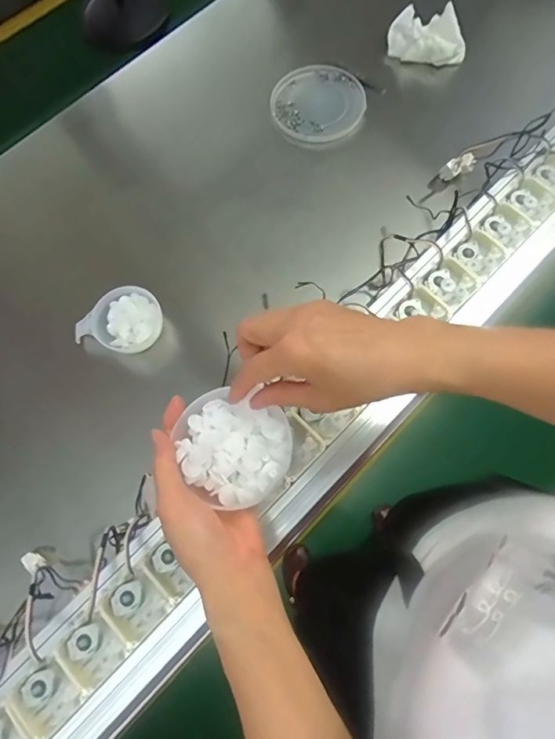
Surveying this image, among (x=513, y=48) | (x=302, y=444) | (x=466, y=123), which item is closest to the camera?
(x=302, y=444)

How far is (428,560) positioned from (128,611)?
277 mm

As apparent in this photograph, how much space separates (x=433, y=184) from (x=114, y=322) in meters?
0.565

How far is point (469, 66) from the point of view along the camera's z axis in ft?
4.227

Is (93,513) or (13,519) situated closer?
(13,519)

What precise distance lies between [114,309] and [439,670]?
22.92 inches

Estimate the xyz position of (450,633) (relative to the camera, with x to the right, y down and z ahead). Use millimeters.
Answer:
(92, 141, 241)

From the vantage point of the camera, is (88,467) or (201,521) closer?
(201,521)

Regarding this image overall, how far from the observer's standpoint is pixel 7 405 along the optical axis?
1.042 meters

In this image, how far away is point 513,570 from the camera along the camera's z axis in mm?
245

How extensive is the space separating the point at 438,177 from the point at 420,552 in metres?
0.593

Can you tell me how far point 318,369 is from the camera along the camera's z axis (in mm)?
298

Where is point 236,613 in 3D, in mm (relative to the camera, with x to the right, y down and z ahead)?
(-27, 161, 299)

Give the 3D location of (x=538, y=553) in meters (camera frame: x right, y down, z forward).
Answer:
(0.139, 0.098, 0.240)

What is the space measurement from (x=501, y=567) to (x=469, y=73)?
4.855 ft

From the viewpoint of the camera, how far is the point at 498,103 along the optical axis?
1.305m

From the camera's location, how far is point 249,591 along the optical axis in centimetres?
30.8

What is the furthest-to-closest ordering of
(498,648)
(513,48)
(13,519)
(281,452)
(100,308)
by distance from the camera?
(513,48) → (13,519) → (100,308) → (281,452) → (498,648)

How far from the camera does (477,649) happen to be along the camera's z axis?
0.223m

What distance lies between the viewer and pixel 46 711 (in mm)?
391

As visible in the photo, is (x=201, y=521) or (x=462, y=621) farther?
(x=201, y=521)

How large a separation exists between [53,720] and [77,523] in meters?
0.910

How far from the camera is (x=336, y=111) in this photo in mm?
783
